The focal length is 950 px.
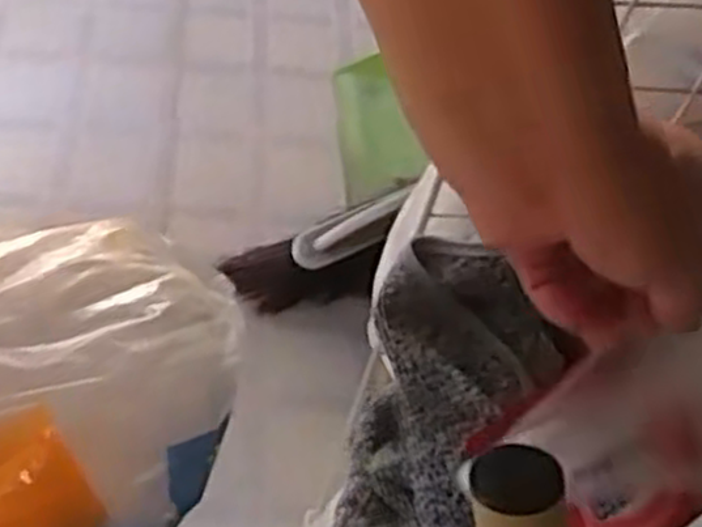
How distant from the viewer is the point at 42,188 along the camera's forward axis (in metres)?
0.965

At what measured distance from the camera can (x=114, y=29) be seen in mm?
1091

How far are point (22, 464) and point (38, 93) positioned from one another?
0.872m

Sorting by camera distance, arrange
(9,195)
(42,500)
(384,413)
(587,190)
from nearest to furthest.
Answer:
1. (42,500)
2. (587,190)
3. (384,413)
4. (9,195)

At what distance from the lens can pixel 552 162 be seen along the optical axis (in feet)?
0.978

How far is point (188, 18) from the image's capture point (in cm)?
109.9

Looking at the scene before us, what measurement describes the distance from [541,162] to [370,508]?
21.9cm

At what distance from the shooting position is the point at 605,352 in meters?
0.399

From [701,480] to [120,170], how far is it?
0.704 meters

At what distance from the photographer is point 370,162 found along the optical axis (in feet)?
3.313

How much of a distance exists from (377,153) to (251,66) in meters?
0.186

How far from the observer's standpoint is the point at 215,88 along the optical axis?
1045 millimetres

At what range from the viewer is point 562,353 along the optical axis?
456 mm

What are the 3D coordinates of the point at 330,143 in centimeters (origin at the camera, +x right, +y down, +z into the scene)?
(-2.4, -12.8, 100.6)

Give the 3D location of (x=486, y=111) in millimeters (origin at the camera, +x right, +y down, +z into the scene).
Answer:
(39, -45, 289)

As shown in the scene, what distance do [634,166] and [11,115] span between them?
0.870 meters

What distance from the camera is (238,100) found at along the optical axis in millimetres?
1044

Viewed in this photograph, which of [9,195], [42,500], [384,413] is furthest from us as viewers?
[9,195]

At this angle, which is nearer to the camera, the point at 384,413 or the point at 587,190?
the point at 587,190

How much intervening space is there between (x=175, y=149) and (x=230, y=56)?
0.489 feet

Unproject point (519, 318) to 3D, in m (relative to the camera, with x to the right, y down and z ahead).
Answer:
(0.076, 0.025, 0.459)
